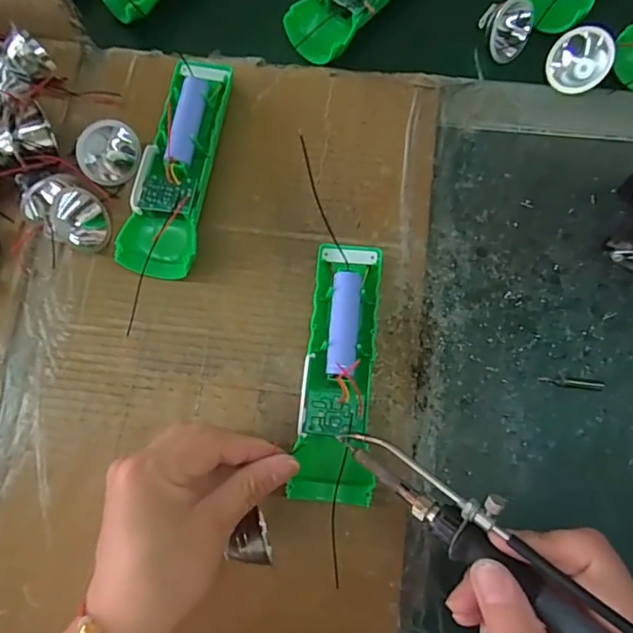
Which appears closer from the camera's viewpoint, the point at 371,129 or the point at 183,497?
the point at 183,497

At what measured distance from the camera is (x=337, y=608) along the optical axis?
30.3 cm

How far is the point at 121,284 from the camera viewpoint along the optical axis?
1.142ft

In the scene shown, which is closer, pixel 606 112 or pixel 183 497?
pixel 183 497

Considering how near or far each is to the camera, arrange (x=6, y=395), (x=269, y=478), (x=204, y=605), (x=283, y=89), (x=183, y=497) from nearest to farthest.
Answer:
(x=183, y=497) < (x=269, y=478) < (x=204, y=605) < (x=6, y=395) < (x=283, y=89)

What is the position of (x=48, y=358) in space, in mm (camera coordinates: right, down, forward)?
(-176, 28, 337)

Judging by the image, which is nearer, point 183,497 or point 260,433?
point 183,497

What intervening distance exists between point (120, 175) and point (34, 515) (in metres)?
0.23

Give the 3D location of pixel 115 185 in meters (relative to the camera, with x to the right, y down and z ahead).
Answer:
(-0.139, -0.090, 0.355)

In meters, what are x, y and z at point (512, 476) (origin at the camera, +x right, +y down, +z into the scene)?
(0.124, 0.101, 0.321)

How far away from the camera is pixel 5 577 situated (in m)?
0.30

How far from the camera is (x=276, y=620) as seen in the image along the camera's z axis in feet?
0.99

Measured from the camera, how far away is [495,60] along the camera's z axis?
370 mm

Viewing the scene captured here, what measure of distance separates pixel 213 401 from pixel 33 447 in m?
0.12

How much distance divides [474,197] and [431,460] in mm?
180

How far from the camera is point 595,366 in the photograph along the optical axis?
1.073ft

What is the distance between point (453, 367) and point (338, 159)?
6.43 inches

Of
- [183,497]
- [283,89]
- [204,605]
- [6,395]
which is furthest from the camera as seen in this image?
[283,89]

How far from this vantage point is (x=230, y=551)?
0.915 feet

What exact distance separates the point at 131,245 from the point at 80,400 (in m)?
0.11

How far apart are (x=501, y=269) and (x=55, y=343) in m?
0.30

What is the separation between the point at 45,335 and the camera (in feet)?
1.11

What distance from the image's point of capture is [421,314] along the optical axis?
1.107 ft
